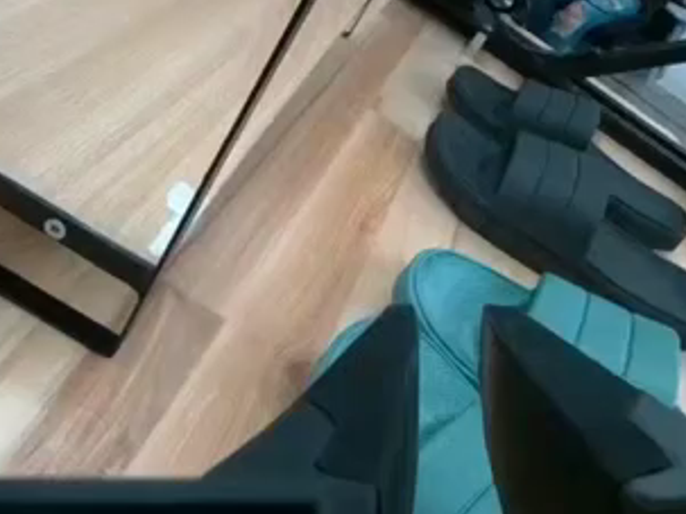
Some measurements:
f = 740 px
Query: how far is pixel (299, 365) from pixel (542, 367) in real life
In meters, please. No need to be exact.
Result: 0.24 m
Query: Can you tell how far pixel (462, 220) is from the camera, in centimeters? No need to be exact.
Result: Around 48 cm.
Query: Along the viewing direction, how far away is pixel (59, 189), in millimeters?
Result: Its depth is about 260 mm.
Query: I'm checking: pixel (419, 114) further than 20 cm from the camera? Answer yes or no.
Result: yes
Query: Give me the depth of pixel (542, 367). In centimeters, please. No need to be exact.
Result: The depth is 8 cm.
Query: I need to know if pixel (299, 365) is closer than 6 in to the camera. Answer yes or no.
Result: no
